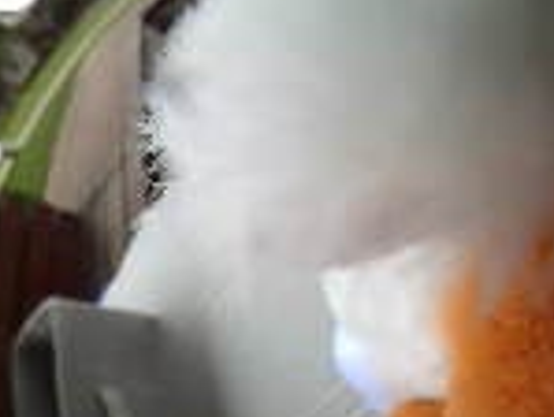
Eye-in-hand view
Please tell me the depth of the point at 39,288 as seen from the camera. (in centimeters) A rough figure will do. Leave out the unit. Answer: 95
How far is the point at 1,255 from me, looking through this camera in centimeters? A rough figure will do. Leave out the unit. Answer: 89
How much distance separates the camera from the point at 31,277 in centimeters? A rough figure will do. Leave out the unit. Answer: 95
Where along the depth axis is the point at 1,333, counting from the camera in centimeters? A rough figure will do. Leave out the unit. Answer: 72
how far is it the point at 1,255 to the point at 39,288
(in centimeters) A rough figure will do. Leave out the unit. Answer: 24
